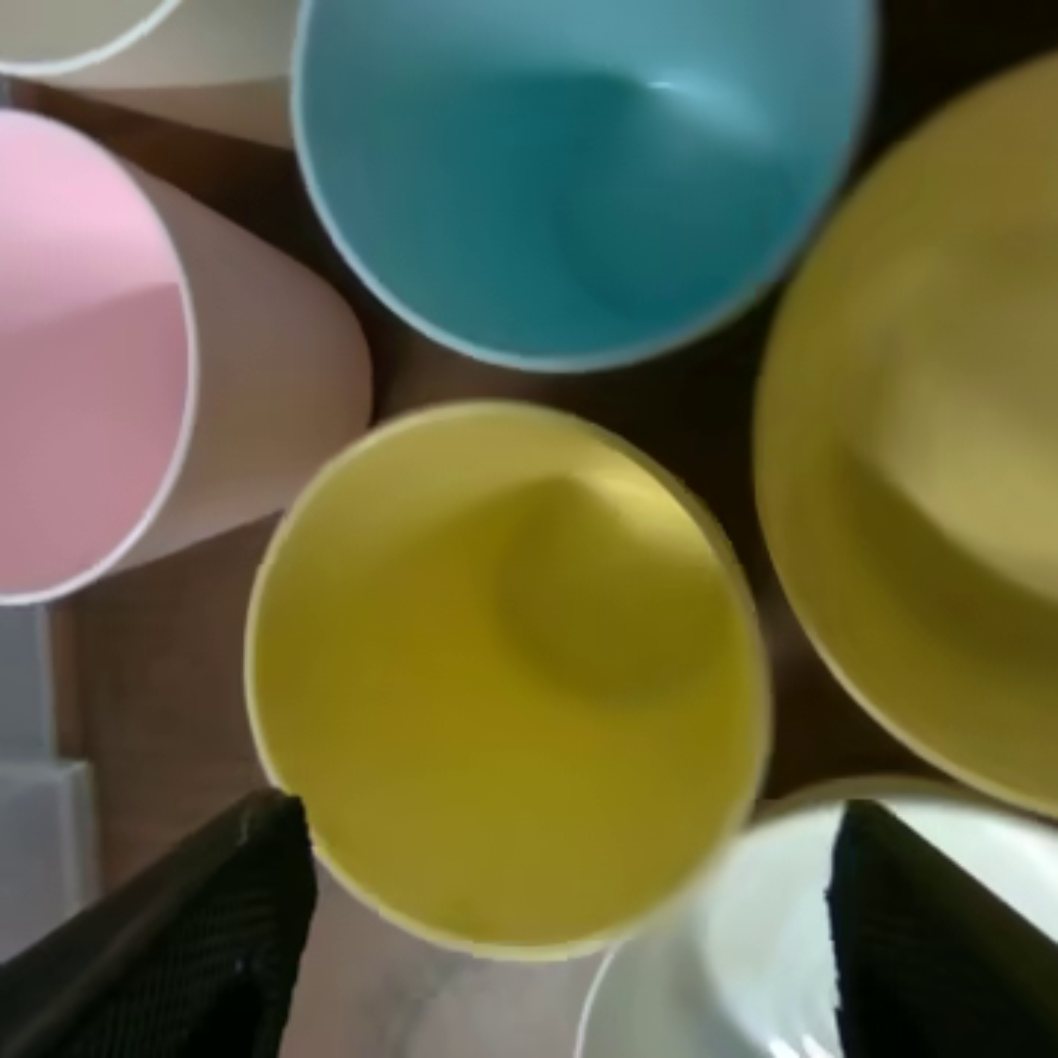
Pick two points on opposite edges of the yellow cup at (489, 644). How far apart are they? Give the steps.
Real span ~ 7.6 cm
Edges: (365, 439), (651, 912)
Apparent span = sqrt((651 - 365)**2 + (912 - 439)**2) = 553 px
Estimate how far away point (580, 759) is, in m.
0.188
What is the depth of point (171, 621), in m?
0.240
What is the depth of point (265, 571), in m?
0.138
